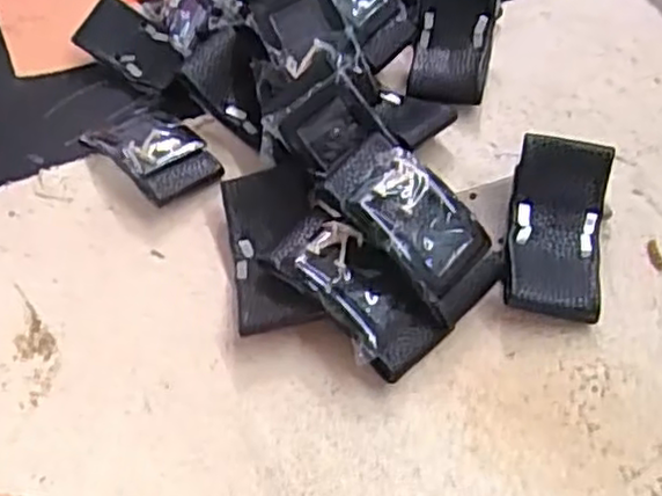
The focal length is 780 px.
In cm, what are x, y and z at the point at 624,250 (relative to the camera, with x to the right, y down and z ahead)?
(9.6, 0.1, 25.5)

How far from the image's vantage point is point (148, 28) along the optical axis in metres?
0.353

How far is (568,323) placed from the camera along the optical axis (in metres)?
0.238

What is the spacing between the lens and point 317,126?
25.1 centimetres

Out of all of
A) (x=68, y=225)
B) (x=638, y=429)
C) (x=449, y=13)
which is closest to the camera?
(x=638, y=429)

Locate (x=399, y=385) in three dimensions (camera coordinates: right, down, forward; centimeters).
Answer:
(2.0, 4.0, 23.0)

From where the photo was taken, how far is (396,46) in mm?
303

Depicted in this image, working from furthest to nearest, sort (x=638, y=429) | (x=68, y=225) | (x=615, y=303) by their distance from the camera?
(x=68, y=225)
(x=615, y=303)
(x=638, y=429)

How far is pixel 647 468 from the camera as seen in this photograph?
212 millimetres

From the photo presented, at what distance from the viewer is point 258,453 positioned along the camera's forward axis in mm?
223

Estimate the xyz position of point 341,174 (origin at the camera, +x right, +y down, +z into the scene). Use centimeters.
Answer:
(0.3, -2.2, 23.6)

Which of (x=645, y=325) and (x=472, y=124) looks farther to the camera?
(x=472, y=124)

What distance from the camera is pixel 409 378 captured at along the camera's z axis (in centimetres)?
23.1

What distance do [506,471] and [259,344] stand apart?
8.2 centimetres

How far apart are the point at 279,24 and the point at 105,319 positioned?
117 millimetres

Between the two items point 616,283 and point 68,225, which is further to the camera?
point 68,225

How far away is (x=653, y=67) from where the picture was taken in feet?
0.998

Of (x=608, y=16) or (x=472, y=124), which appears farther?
(x=608, y=16)

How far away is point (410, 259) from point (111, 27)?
203 millimetres

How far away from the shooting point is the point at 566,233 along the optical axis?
0.247m

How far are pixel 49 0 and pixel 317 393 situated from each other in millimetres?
266

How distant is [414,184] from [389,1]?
0.331ft

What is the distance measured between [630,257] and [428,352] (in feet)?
0.248
